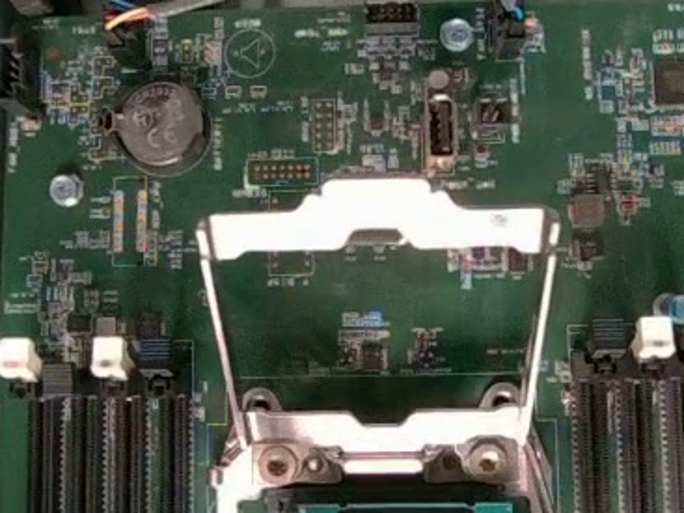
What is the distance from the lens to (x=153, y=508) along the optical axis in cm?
16.6

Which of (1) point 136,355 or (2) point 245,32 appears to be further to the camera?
(2) point 245,32

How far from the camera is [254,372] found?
0.563ft

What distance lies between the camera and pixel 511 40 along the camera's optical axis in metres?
0.168

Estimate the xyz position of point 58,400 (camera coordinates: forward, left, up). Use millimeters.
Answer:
(168, 65, -33)

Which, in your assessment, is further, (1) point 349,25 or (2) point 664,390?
(1) point 349,25

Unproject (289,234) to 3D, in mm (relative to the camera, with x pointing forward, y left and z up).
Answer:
(127, 9, 4)

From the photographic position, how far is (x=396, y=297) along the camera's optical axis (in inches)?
6.77

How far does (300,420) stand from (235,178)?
6.0 cm

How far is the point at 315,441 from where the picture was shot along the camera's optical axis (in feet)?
0.525

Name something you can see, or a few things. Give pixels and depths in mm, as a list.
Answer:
- cover [375, 215]: 123 mm

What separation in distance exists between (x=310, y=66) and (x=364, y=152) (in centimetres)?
2.5

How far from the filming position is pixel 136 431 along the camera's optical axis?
16.7cm

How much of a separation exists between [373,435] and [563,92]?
0.092 m

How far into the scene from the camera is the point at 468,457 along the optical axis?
16.1cm

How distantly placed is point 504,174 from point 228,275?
69 mm

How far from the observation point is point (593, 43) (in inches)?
6.98
